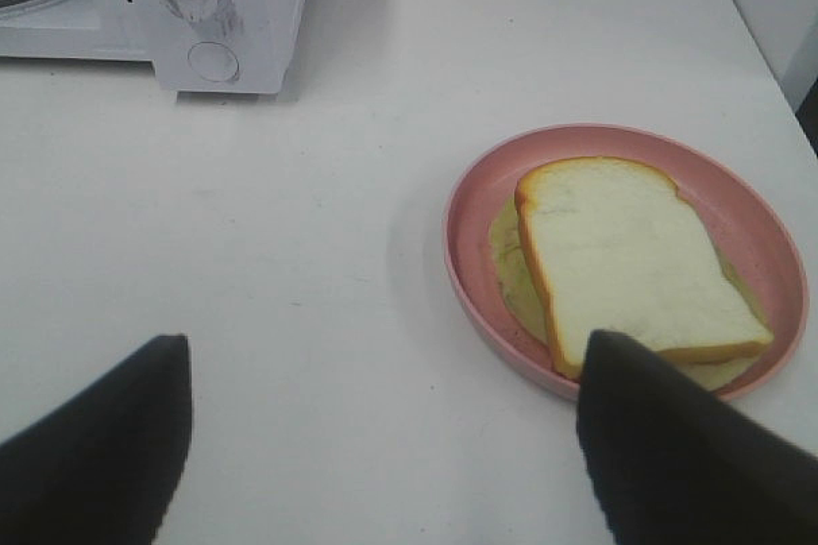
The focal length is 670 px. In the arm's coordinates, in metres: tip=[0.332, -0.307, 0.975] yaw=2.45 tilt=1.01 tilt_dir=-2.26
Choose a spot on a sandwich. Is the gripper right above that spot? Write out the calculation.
Sandwich: at (632, 259)
Where the gripper would land: below the picture
Offset right in the picture ≈ 0.143 m
Offset up in the picture ≈ 0.152 m
Picture right, in the arm's axes = (cos(yaw), sin(yaw)) = (cos(2.45), sin(2.45)) = (-0.770, 0.638)
Picture up, in the arm's axes = (-sin(yaw), cos(yaw)) = (-0.638, -0.770)
Move = offset right × picture right + offset up × picture up = 0.143 × (-0.770, 0.638) + 0.152 × (-0.638, -0.770) = (-0.207, -0.026) m
Target = tip + move = (0.332, -0.307) + (-0.207, -0.026) = (0.125, -0.333) m
Distance to move = √((-0.207)² + (-0.026)²) = 0.209 m
Lined up (within 0.02 m)? 0.209 ≥ 0.02, so no
